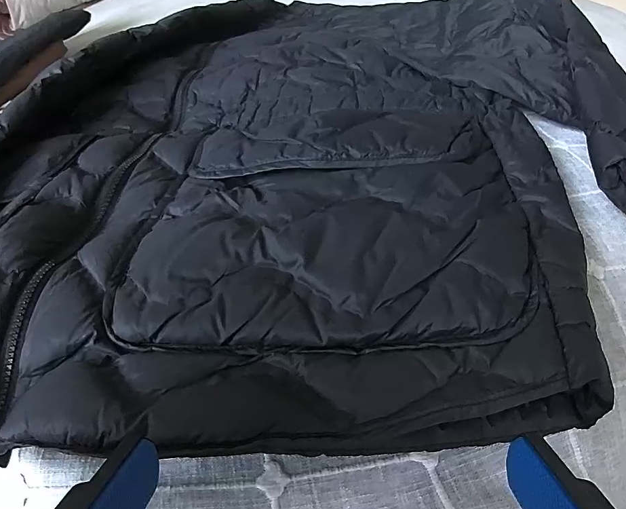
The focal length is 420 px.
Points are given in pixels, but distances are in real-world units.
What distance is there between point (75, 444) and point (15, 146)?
29.2cm

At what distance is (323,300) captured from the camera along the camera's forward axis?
18.1cm

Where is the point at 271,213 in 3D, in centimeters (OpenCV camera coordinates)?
(-2.2, -2.2, 22.2)

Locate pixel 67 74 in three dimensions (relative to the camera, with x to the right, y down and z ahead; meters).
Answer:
(-0.237, -0.183, 0.333)

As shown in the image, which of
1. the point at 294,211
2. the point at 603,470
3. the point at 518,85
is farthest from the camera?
the point at 518,85

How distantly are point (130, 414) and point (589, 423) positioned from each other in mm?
201

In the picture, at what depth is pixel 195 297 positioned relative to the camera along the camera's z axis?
18.9 cm

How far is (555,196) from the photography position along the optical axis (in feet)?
0.742

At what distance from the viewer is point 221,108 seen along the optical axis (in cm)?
33.5

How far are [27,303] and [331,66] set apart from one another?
322 millimetres

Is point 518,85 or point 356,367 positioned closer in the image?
point 356,367

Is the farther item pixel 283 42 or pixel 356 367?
pixel 283 42

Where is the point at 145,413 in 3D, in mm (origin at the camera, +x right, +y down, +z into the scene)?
(-69, 62, 152)

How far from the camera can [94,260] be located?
8.48 inches

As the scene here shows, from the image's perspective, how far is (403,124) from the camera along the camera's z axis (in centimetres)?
26.8

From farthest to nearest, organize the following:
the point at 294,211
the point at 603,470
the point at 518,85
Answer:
the point at 518,85 → the point at 294,211 → the point at 603,470

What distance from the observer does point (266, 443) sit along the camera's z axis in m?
0.148

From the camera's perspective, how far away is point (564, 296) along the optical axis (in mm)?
170

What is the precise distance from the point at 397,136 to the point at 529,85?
0.198m

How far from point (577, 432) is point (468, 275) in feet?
0.305

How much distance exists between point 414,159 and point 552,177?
0.309 ft

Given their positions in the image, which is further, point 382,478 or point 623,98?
point 623,98

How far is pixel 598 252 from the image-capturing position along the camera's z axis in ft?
0.757
